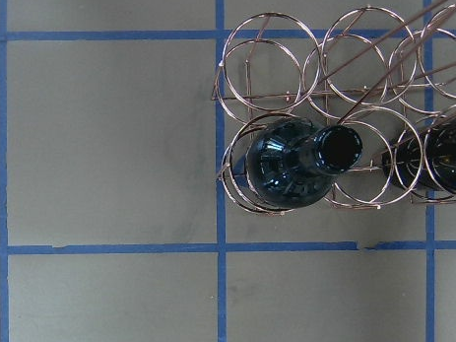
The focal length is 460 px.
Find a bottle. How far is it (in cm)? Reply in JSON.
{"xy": [294, 158], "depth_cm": 31.4}
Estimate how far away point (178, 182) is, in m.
0.51
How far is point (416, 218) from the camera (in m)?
0.52
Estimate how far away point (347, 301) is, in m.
0.52
